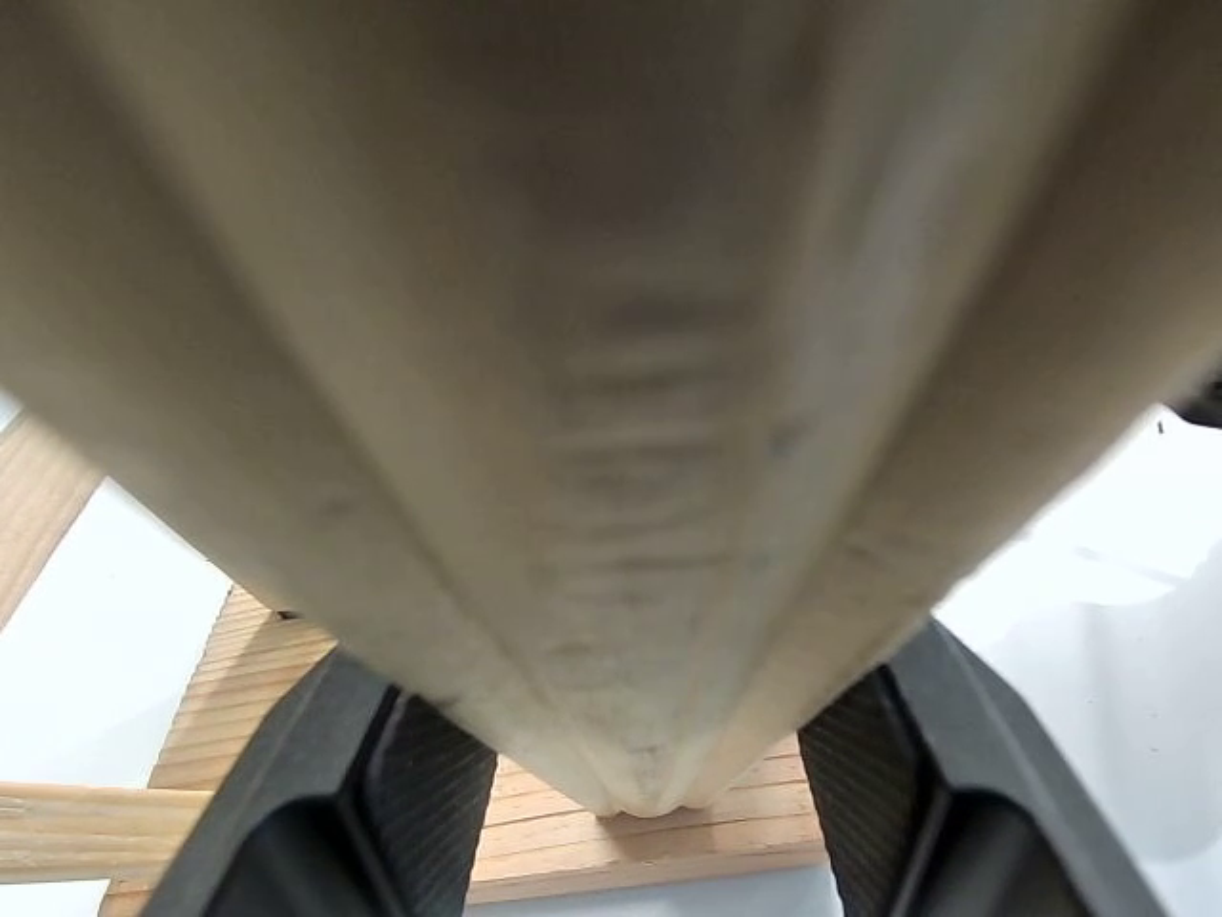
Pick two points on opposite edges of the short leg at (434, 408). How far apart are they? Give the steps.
Actual size ≈ 7.5 cm
Edges: (31, 408), (1150, 408)
Apparent size = 1150 - 31 = 1119 px
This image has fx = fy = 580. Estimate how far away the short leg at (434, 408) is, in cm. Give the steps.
Distance = focal length * actual size / apparent size = 580 * 7.5 / 1119 = 3.9 cm
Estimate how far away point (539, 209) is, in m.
0.032
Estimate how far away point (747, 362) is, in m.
0.036
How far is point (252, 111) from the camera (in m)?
0.031
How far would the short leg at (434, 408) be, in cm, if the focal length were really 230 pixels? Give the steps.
Distance = focal length * actual size / apparent size = 230 * 7.5 / 1119 = 1.5 cm
